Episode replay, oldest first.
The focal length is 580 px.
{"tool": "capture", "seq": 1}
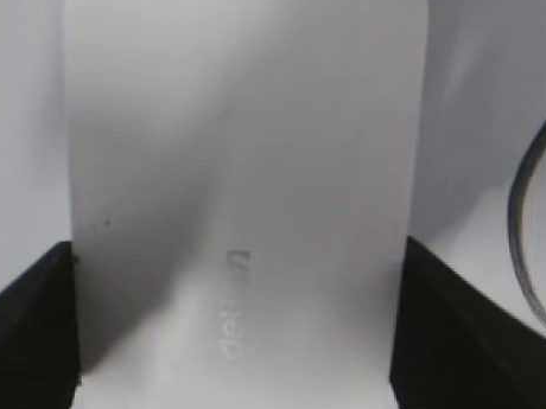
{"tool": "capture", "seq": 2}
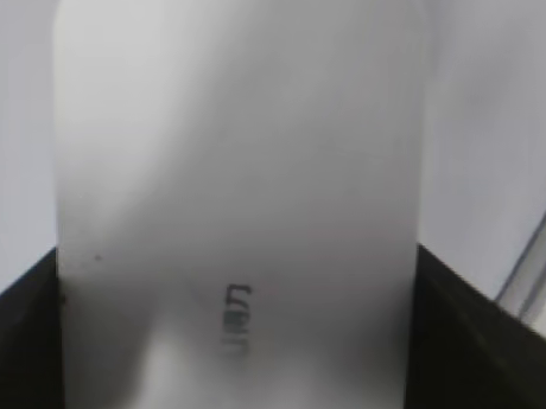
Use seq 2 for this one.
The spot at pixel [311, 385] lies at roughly 10.5 cm from the camera.
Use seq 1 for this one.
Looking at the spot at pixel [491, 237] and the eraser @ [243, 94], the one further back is the spot at pixel [491, 237].
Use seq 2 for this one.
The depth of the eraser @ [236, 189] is 9.6 cm.
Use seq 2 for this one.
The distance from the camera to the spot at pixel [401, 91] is 9.5 cm.
